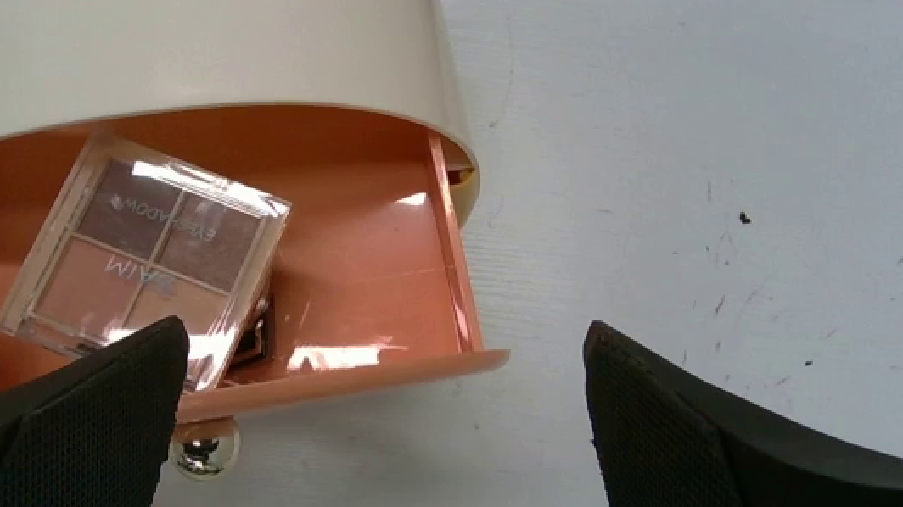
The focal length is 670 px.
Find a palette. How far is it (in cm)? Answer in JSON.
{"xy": [148, 236], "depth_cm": 20.3}
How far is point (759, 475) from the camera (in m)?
0.076
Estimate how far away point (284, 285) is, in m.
0.254
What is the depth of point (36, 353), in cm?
24.1
